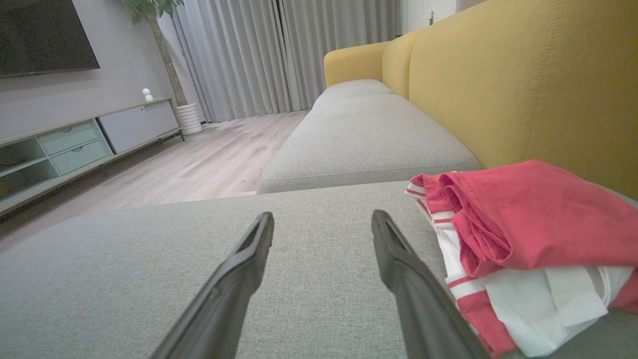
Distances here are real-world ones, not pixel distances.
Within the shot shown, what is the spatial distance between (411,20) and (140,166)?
9.807 feet

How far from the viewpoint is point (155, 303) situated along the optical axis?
240mm

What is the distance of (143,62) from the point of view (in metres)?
2.722

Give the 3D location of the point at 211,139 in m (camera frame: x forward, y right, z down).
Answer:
(2.728, -1.204, -0.671)

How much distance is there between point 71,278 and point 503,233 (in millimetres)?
466

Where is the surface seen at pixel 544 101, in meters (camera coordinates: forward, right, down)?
(0.426, 0.405, -0.176)

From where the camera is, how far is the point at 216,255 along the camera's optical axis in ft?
0.956

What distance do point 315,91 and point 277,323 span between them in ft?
12.000

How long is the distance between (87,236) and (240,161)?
4.988 ft

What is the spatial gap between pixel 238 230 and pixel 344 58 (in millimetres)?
2648

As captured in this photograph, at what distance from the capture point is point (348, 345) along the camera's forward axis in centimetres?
18.1

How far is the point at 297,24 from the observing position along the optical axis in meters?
3.119

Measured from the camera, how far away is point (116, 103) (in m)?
2.385

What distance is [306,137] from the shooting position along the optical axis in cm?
78.8

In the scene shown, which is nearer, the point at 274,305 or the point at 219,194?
the point at 274,305

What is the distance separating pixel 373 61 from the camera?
2.429 metres

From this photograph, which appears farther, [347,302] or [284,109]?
[284,109]

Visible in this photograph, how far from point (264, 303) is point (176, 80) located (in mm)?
3598

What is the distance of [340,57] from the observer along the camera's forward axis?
8.197ft

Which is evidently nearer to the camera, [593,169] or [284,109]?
[593,169]

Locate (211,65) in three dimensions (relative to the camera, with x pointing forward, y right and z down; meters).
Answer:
(3.467, -1.551, -1.917)

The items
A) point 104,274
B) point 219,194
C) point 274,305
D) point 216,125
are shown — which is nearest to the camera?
point 274,305

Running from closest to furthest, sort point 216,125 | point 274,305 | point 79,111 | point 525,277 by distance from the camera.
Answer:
point 525,277 < point 274,305 < point 79,111 < point 216,125
